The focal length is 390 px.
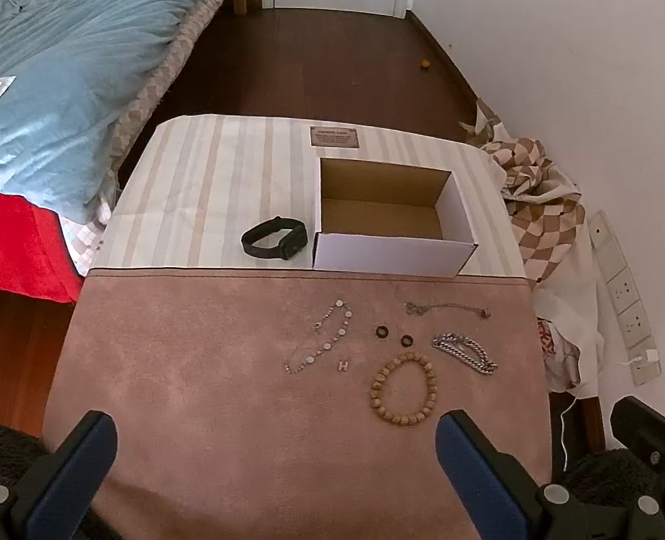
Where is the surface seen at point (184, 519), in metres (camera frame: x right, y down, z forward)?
(-0.129, 0.229, 0.278)

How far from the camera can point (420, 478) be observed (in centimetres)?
33.0

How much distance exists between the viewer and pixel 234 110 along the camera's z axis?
1.342 m

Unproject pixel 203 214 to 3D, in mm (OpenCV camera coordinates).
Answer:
(-164, -74, 472)

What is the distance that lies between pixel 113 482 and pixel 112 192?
0.444 metres

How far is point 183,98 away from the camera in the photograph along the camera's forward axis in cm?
137.5

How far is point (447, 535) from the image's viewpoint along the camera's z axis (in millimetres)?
300

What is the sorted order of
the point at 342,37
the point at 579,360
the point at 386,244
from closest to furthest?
the point at 386,244
the point at 579,360
the point at 342,37

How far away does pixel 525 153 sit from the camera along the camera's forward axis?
0.903m

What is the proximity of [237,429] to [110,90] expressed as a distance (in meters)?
0.531

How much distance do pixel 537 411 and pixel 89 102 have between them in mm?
719

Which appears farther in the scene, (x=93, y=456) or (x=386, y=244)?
(x=386, y=244)

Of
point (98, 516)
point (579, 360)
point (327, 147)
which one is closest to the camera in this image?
point (98, 516)

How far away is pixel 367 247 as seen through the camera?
40.8cm

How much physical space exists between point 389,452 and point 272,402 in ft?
0.413

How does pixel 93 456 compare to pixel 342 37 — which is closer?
pixel 93 456

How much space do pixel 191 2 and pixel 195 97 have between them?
1.937 ft

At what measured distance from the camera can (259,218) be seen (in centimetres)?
47.7

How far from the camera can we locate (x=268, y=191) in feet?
1.658

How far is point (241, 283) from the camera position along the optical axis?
0.423m

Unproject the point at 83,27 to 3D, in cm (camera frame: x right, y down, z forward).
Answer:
(-48.3, -52.3, 55.1)

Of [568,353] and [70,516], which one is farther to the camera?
[568,353]

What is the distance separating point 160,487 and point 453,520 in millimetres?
289
